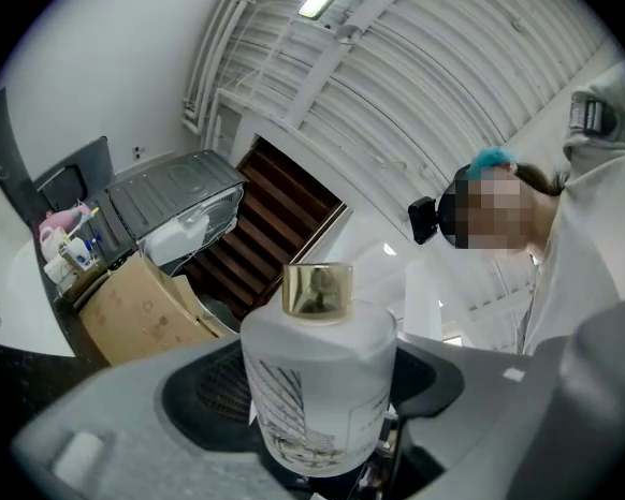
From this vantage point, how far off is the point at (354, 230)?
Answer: ~1.5 m
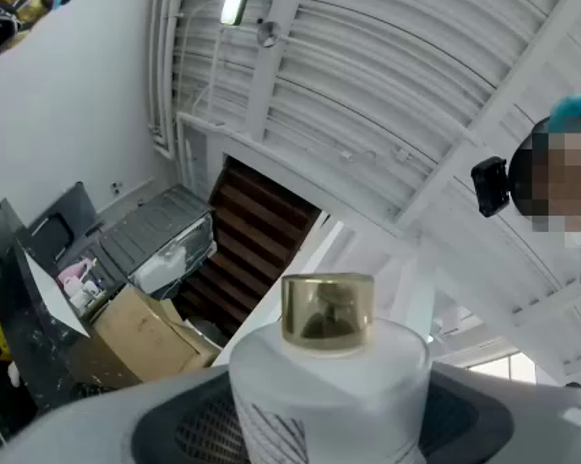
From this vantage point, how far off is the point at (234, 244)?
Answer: ~2.6 m
